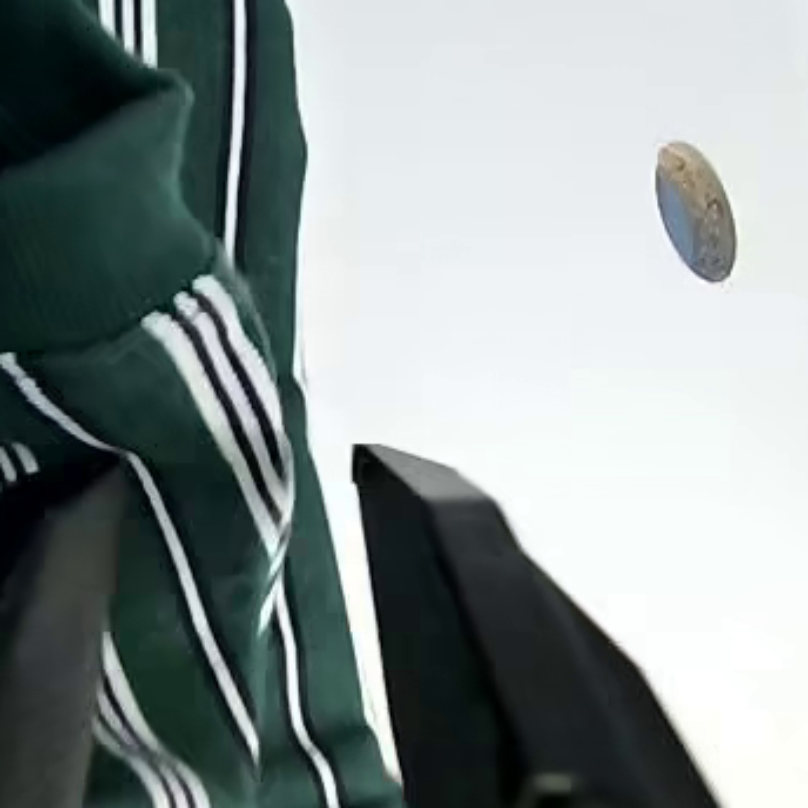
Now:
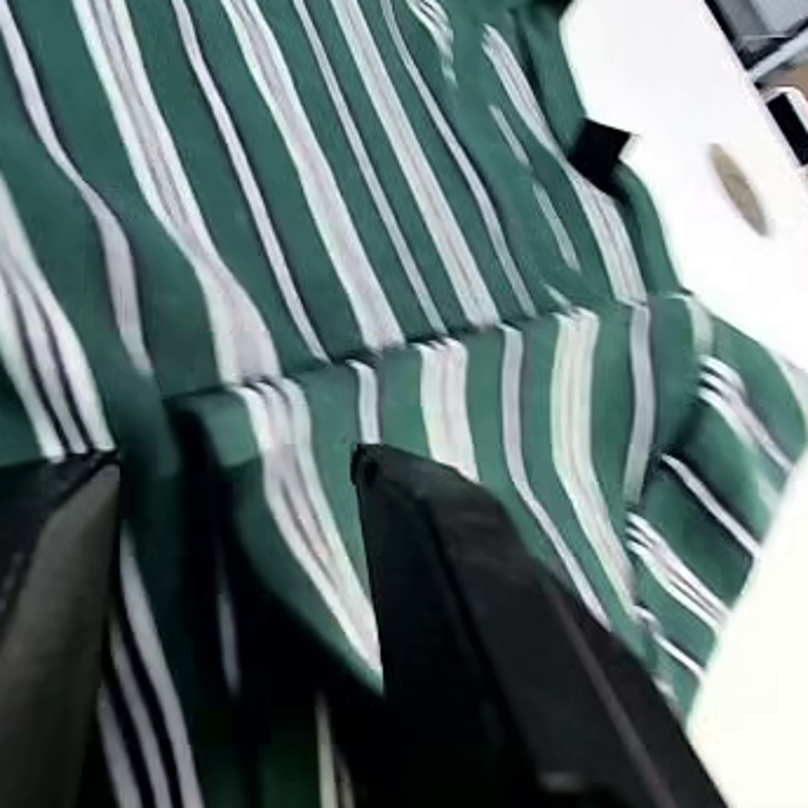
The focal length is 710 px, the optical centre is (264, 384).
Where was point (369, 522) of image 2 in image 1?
on the gripper
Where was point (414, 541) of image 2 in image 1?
on the gripper
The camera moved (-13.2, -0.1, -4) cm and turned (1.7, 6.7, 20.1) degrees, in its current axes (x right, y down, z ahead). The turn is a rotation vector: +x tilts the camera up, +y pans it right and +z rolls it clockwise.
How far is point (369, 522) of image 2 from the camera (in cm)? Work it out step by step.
Same point in image 1: it moves with the camera, so can't triangulate
Depth by eye ≈ 9.6 cm
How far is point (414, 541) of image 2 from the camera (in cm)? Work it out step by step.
Same point in image 1: it moves with the camera, so can't triangulate
Depth by eye ≈ 7.4 cm
